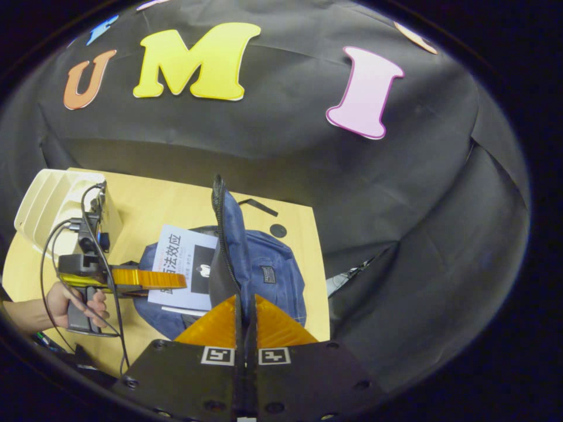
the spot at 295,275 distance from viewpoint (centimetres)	44.0
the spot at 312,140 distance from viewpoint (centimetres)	49.4
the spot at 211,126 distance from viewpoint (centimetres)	46.8
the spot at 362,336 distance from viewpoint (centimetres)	64.8
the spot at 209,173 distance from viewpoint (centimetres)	59.7
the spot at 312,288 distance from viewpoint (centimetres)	49.9
